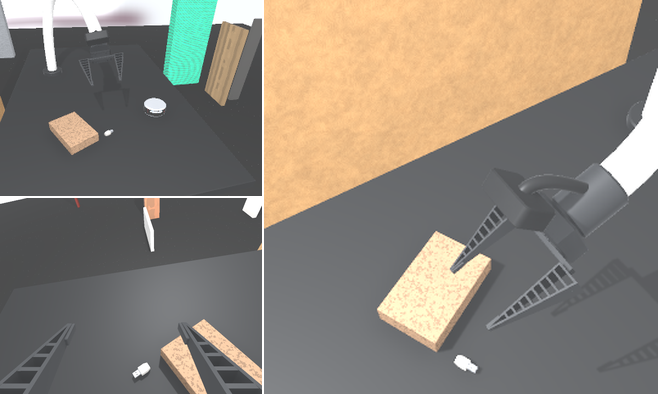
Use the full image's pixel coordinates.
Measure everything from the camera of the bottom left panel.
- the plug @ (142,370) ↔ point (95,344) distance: 4 in
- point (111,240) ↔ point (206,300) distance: 72 in
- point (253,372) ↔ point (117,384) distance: 8 in
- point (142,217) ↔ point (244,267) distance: 85 in
